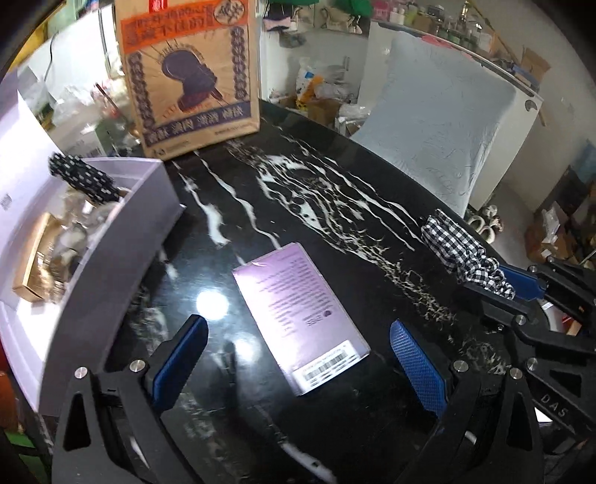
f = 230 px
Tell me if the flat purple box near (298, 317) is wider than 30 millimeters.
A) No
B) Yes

B

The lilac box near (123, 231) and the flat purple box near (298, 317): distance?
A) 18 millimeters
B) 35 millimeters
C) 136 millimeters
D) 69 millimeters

C

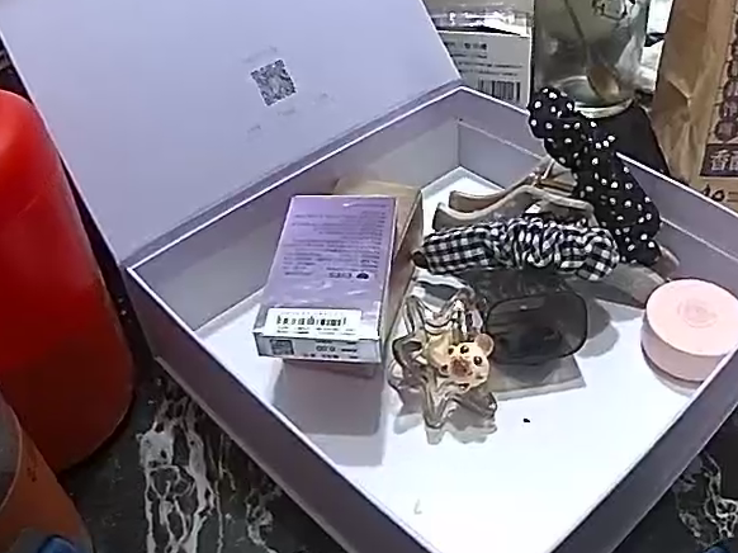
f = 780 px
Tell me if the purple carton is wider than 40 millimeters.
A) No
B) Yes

B

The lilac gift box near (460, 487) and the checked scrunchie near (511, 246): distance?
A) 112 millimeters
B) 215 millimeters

A

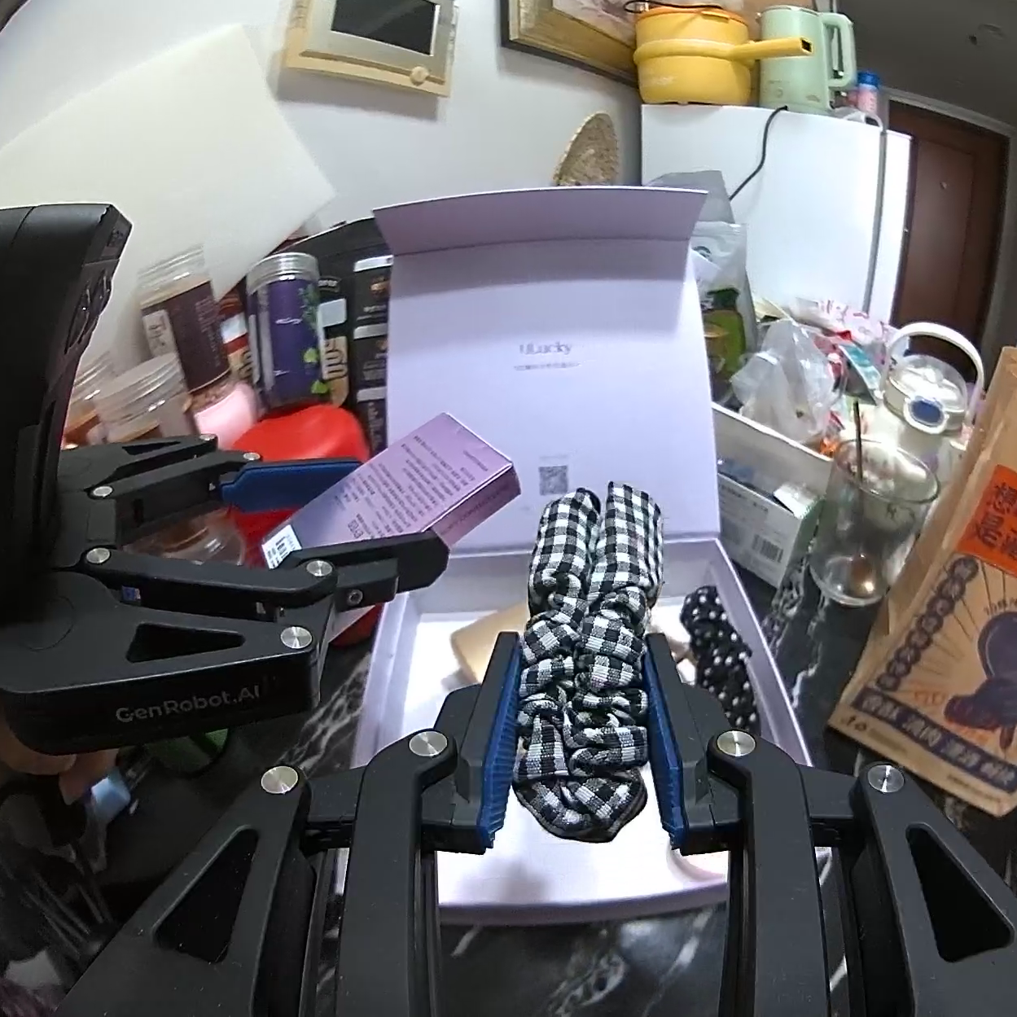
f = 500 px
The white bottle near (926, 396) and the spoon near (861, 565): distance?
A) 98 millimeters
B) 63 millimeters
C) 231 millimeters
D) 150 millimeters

D

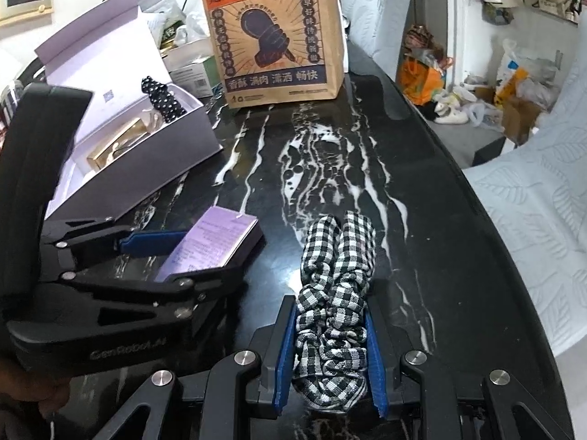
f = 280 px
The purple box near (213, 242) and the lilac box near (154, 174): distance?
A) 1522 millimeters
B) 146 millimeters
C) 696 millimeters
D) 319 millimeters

B

